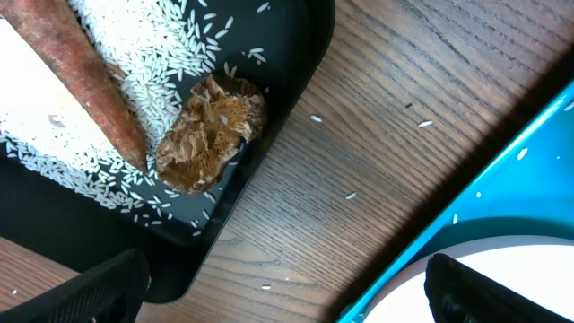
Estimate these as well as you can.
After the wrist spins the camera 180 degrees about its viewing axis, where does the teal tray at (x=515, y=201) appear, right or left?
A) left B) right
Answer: A
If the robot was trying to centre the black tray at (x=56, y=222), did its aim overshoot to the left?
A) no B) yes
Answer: A
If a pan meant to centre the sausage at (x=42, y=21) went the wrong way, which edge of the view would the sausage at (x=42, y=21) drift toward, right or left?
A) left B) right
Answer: A
